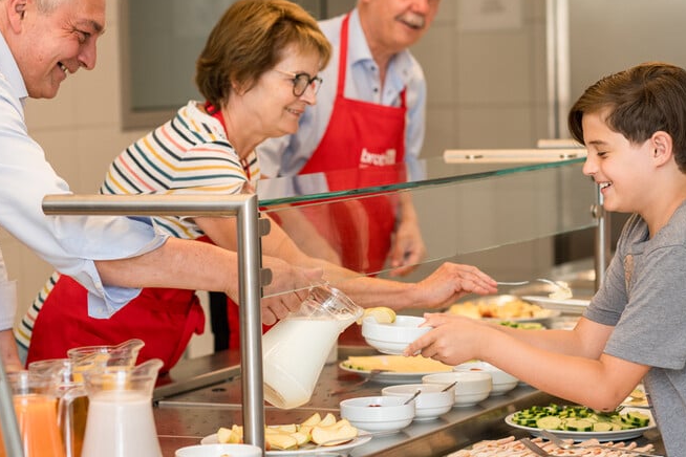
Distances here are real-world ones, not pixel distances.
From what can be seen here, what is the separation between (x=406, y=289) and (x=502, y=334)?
19.2 inches

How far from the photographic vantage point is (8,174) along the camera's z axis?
1.90 meters

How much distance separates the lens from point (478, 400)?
248cm

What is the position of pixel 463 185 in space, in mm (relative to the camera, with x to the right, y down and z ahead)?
(219, -79, 2398)

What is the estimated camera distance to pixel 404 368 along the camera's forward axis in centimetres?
259

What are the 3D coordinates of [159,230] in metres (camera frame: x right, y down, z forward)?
(-0.29, 0.00, 2.10)

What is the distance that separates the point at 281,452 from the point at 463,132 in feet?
11.9

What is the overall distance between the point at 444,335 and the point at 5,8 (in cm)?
86

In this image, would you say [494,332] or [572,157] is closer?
[494,332]

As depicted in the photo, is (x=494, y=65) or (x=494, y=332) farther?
(x=494, y=65)

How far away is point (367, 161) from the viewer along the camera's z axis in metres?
3.74

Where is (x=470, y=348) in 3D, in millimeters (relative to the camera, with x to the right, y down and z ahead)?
(195, 184, 2003)

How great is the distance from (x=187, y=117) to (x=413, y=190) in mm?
563

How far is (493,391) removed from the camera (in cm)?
256

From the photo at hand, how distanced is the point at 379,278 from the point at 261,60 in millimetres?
489

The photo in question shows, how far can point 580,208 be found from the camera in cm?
290

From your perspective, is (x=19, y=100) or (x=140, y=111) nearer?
(x=19, y=100)

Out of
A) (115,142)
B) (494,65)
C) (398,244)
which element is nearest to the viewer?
(398,244)

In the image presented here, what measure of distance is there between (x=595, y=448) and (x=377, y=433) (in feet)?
1.32

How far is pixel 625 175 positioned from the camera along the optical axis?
204 centimetres

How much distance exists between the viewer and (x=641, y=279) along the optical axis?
201 cm

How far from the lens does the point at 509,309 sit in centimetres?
306

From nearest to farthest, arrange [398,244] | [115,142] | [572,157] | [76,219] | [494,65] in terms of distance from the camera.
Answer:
[76,219] < [398,244] < [572,157] < [115,142] < [494,65]
